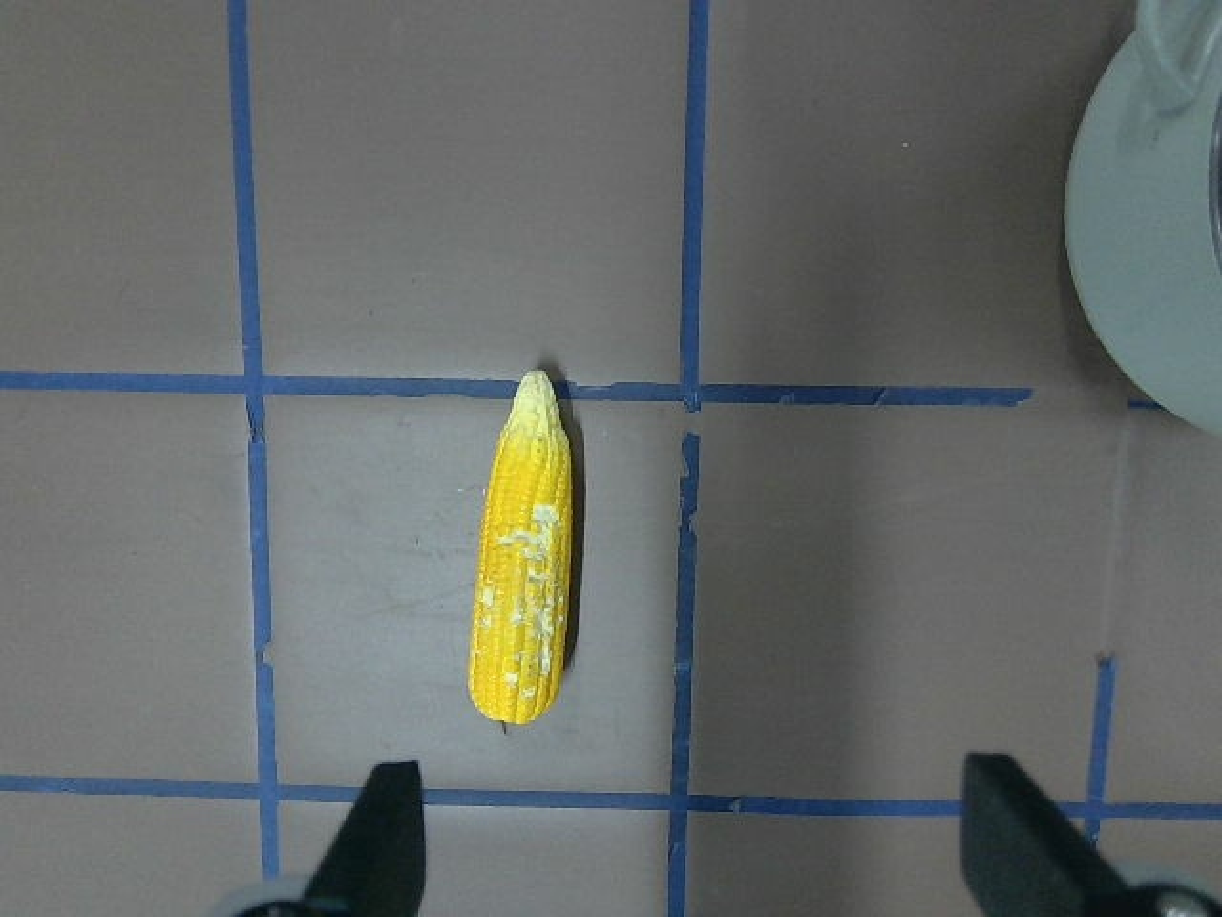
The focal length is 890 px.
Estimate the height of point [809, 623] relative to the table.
0.000 meters
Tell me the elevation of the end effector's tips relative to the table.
0.331 meters
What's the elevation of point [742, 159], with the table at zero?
0.000 meters
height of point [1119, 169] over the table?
0.069 meters
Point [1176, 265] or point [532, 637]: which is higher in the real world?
point [1176, 265]
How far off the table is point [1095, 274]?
0.047 meters
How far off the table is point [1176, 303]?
0.095 meters
